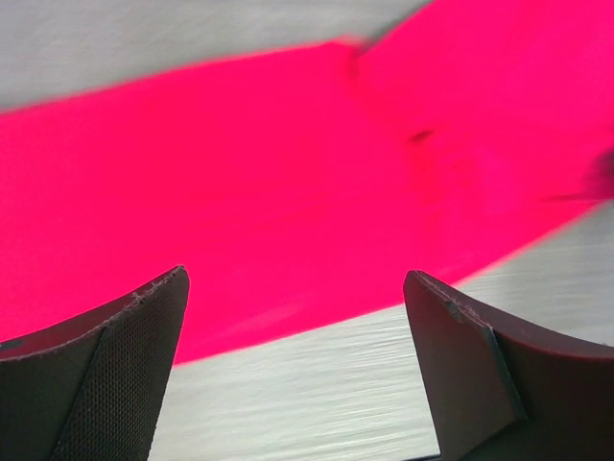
The distance from the surface at (126, 240) to the surface at (361, 118) is 18.5 centimetres.
The surface at (549, 35) sits 28.2 centimetres from the camera.
From the viewpoint of this photo, the surface at (361, 118) is 26.7 centimetres away.
Judging by eye, the surface at (75, 119) is 23.9 centimetres from the camera.
Relative to the camera, the surface at (126, 240) sits at a depth of 26.0 centimetres.
From where the picture was taken, the surface at (149, 187) is about 25.6 centimetres away.
When the surface at (510, 170) and the surface at (81, 377) are compared by camera distance, the farther is the surface at (510, 170).
